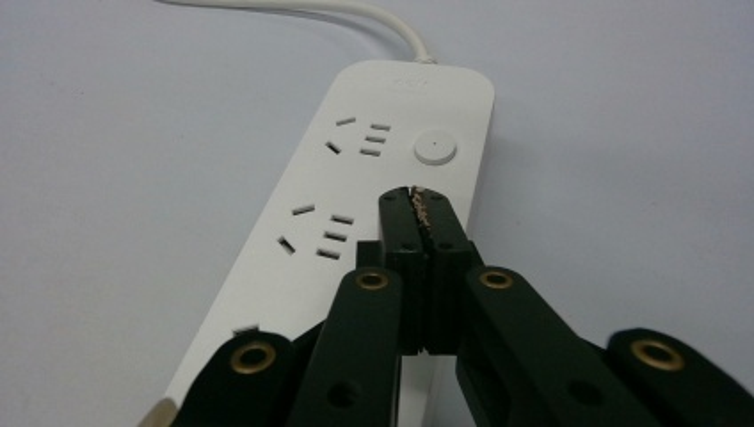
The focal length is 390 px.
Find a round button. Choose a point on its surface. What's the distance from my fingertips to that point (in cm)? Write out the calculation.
Where the fingertips would meet: at (406, 235), depth ≈ 11.2 cm
Round button: at (434, 148), depth ≈ 13.3 cm
Ahead = object depth − fingertip depth = 13.3 − 11.2 = 2.1 cm
Right of the fingertips ≈ 1.1 cm
Down from the fingertips ≈ -2.9 cm
Straight-line distance = √(ahead² + right² + down²) = √(2.1² + 1.1² + (-2.9)²) = 3.7 cm
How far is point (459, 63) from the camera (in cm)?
20.7
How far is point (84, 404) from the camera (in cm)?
13.2
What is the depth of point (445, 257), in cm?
7.6
